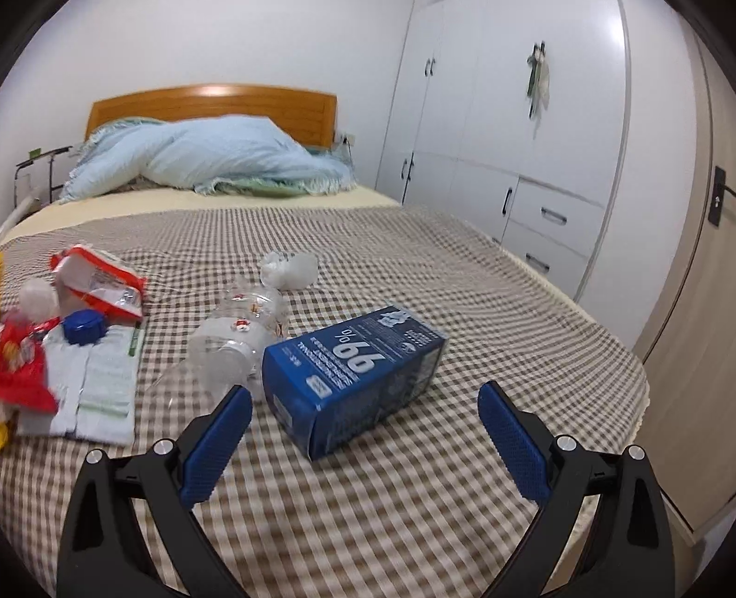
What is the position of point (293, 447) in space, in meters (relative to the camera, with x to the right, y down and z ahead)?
(-0.051, 0.103, 0.174)

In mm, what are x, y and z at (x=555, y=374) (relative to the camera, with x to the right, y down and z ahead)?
(236, 93, 295)

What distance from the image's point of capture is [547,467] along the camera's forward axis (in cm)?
5.8

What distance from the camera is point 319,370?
0.555 feet

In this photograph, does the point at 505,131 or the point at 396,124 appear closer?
the point at 505,131

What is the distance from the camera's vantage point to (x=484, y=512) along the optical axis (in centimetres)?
14.3

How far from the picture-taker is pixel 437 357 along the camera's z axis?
8.97 inches

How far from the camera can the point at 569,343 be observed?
36.7 cm

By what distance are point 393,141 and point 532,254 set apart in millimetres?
1395

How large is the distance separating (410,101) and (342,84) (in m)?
0.513

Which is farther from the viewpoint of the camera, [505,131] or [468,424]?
[505,131]

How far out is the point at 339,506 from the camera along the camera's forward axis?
140mm

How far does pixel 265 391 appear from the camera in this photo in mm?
186

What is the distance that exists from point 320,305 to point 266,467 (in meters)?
0.215

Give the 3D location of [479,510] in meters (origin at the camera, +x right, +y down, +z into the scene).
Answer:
(0.077, 0.144, 0.145)

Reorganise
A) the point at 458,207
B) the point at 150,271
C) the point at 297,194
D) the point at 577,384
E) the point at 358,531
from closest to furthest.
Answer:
the point at 358,531 < the point at 577,384 < the point at 150,271 < the point at 297,194 < the point at 458,207

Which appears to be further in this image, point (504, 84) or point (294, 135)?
point (294, 135)

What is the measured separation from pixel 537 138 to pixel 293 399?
1286 millimetres

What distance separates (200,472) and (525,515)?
0.686 ft

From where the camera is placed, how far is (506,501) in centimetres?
15.0

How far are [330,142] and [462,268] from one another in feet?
5.428

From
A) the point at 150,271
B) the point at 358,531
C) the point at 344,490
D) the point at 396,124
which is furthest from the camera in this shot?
the point at 396,124

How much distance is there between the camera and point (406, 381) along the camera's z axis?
204 mm
